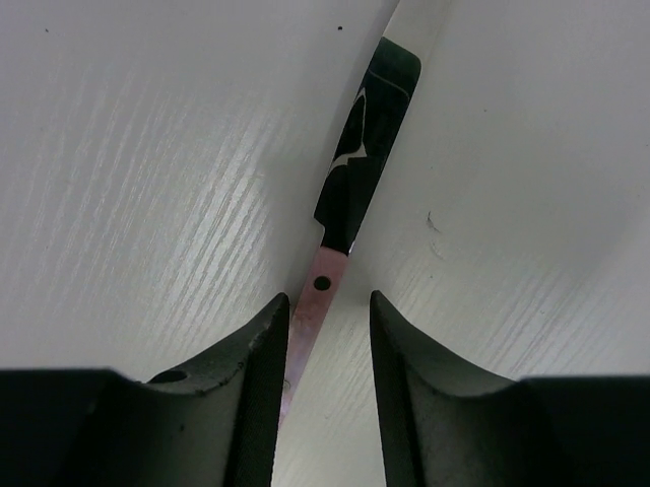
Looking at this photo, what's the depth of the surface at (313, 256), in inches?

5.8 in

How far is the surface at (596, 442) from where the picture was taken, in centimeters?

3.1 cm

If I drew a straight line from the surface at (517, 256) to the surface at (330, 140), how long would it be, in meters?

0.082 m

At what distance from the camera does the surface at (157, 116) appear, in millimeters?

130 mm

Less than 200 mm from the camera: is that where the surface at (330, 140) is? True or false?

True

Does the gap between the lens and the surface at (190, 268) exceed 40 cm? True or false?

False

